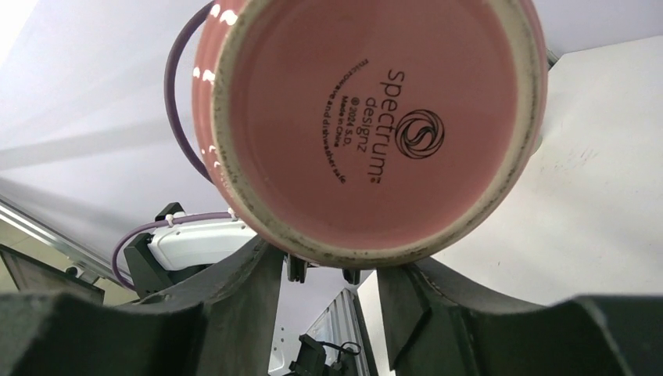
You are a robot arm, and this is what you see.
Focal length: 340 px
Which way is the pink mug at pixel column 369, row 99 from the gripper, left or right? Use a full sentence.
Compared with the jaws, the pink mug at pixel column 369, row 99 is off to the right.
